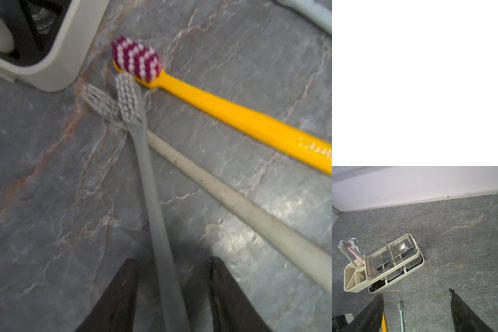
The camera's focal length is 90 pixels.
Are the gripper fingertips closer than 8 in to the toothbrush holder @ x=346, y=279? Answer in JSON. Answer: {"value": false}
